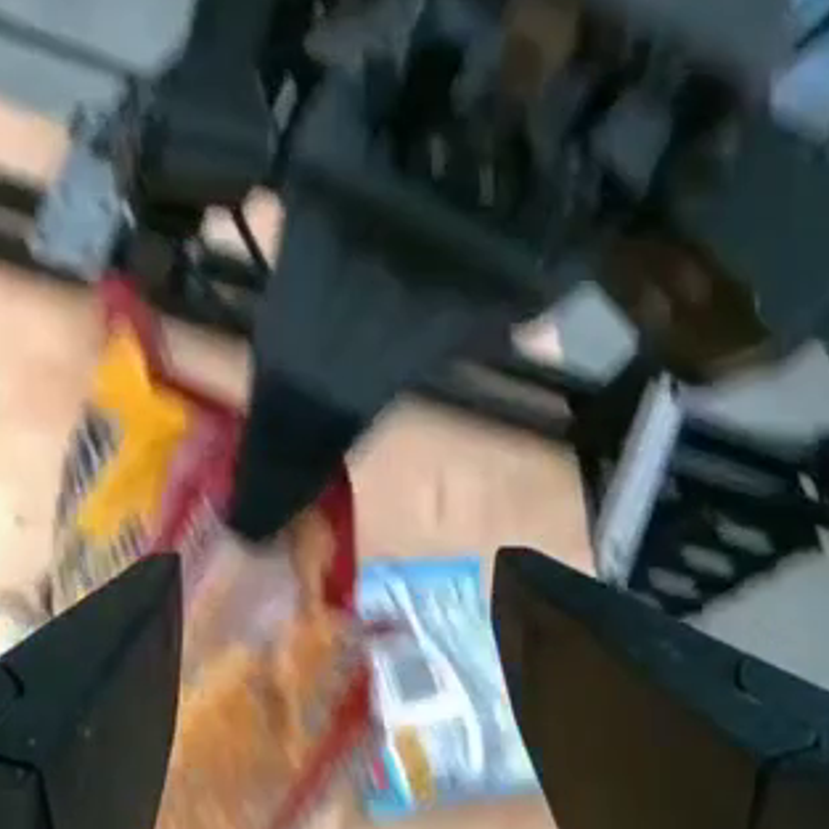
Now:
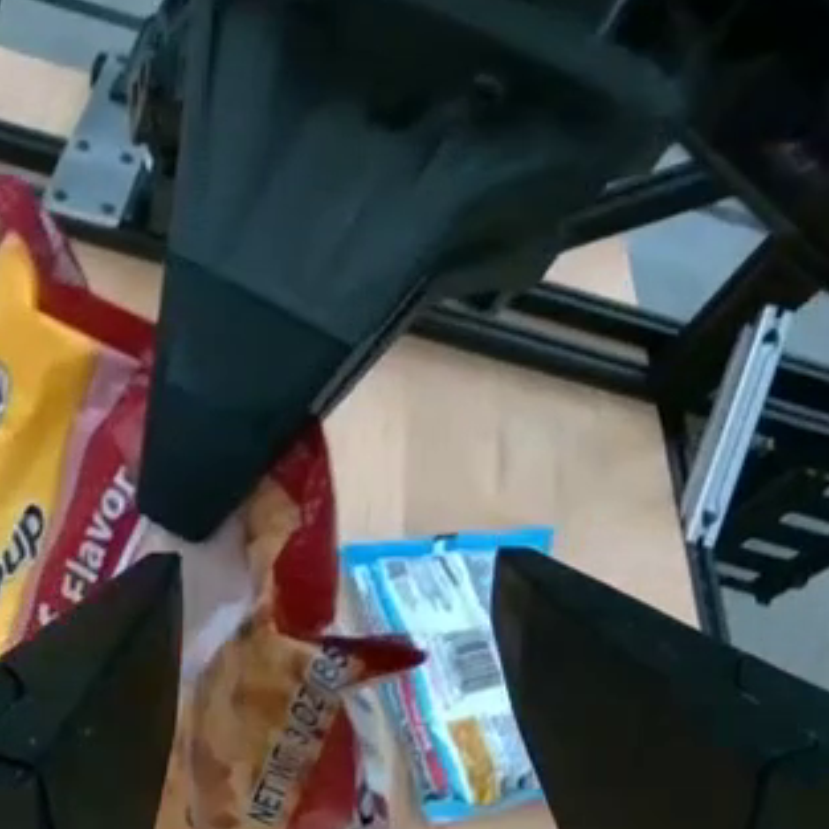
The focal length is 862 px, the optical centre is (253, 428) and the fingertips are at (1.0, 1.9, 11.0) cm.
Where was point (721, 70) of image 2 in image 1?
[620, 243]
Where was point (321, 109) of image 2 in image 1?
[357, 259]
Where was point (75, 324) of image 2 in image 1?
[181, 392]
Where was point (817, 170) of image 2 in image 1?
[668, 311]
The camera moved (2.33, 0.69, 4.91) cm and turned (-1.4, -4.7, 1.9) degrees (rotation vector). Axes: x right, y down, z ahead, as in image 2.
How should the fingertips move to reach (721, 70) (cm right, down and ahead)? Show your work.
Match in image 1: (620, 243)
Lens distortion: small
Without the rotation = (620, 243) rotated by (1.4, 4.7, -1.9) degrees = (702, 199)
Disparity in y = 199 − 70 = 129 px
Pixels from centre = 199 − 428 = -229 px
Depth = (focal length × move down − pixels from centre × move ahead) / disparity = (862 × 0.69 − (-229) × 4.91) / 129 = (594.78 − (-1124.39)) / 129 = 1719.17 / 129 = 13.3 cm
Right of the camera = (x − centre x) × depth / focal length = (721 − 253) × 13.3 / 862 = 7.2 cm
Down from the camera = (y − centre y) × depth / focal length = (70 − 428) × 13.3 / 862 = -5.5 cm
From the fingertips = (right, down, depth) − fingertips = (7.2, -5.5, 13.3) − (1.0, 1.9, 11.0) = (6.2, -7.4, 2.3) cm
If I closed now, would that point be between the fingertips? no
